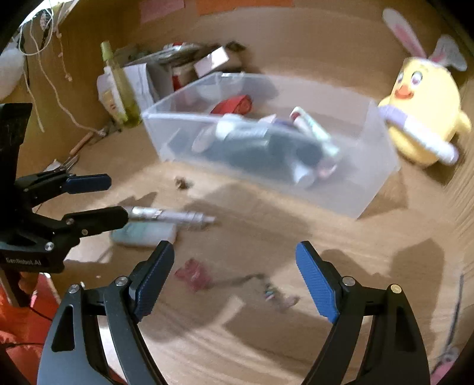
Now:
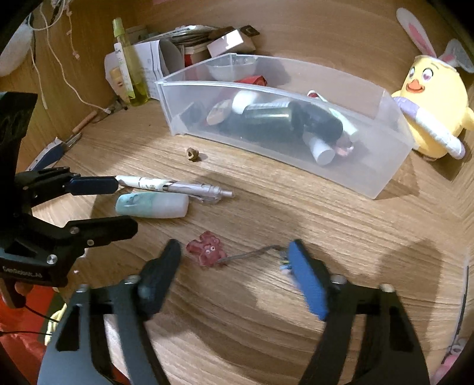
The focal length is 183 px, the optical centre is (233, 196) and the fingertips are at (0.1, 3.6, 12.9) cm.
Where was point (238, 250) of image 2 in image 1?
[222, 276]
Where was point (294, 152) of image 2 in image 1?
[276, 176]
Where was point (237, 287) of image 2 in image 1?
[222, 312]
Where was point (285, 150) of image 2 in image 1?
[267, 174]
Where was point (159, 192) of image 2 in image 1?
[150, 221]
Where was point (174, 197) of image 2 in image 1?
[163, 227]
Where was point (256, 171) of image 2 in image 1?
[239, 196]
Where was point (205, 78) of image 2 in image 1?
[193, 100]
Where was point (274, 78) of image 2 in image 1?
[261, 95]
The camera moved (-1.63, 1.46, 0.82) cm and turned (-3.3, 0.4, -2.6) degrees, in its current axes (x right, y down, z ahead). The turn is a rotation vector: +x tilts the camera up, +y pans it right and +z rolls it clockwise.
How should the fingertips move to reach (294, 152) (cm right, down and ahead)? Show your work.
Same point in image 1: (276, 176)
Lens distortion: too large to triangulate
Estimated depth ≈ 15.7 cm
Right of the camera ≈ 5.5 cm
Down from the camera ≈ -4.1 cm
From the fingertips = (right, down, depth) − fingertips = (5.5, -4.1, 15.7) − (0.1, 3.6, 12.9) = (5.4, -7.7, 2.8) cm
Is that point where the fingertips would close? no
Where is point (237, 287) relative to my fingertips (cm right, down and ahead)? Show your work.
Same point in image 1: (222, 312)
Lens distortion: too large to triangulate
Estimated depth ≈ 11.0 cm
Right of the camera ≈ 0.3 cm
Down from the camera ≈ 5.9 cm
From the fingertips = (right, down, depth) − fingertips = (0.3, 5.9, 11.0) − (0.1, 3.6, 12.9) = (0.2, 2.3, -1.9) cm
Is that point where the fingertips would close? maybe
